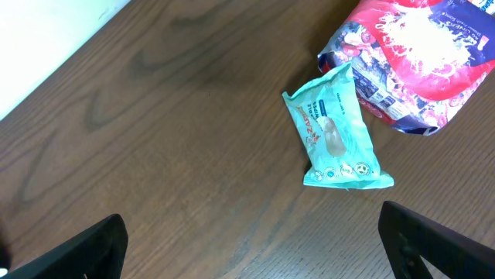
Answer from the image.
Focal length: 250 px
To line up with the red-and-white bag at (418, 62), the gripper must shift right.
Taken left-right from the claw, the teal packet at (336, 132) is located 9 centimeters to the right.
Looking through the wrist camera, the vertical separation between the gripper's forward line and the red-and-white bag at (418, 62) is 4 centimeters up.
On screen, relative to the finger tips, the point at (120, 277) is lower.
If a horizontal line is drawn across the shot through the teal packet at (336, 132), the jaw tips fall below it.
